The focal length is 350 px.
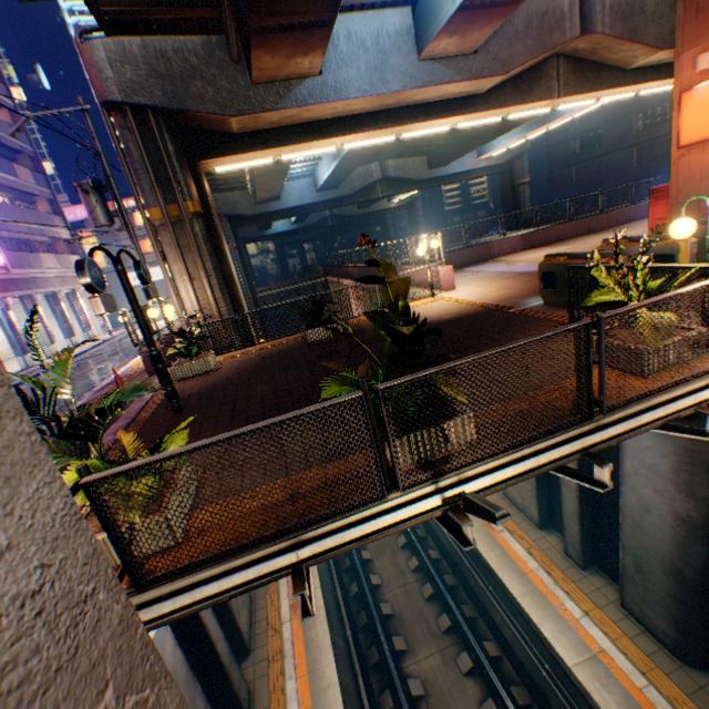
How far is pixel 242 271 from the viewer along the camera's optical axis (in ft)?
107

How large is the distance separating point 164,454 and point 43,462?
5.65 feet

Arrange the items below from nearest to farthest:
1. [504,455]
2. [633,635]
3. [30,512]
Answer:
[30,512]
[504,455]
[633,635]

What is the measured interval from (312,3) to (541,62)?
36.0 feet

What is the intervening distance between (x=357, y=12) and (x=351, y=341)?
1008cm

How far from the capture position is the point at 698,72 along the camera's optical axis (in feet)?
35.2

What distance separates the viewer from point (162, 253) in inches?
479

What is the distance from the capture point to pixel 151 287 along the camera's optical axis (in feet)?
25.8

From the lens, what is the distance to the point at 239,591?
152 inches

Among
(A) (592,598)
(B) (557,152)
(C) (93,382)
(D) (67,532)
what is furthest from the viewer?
(B) (557,152)

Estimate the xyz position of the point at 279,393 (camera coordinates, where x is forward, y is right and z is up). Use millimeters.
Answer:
(7246, -1528, -804)

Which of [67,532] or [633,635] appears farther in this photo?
[633,635]

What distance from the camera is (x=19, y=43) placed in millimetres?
54000

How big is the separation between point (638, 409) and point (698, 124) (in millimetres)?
12673

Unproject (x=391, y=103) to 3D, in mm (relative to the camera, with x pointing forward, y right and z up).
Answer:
(12422, 1300, 8792)

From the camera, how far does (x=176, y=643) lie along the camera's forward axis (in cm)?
543

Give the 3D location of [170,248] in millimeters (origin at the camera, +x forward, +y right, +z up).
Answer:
(11555, -6012, 3448)

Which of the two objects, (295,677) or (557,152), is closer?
(295,677)

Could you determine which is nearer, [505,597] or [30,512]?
[30,512]

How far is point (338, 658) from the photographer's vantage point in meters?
8.68

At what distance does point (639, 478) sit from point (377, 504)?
566 centimetres

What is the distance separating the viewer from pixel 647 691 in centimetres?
645

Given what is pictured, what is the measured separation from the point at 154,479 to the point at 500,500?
36.4 ft
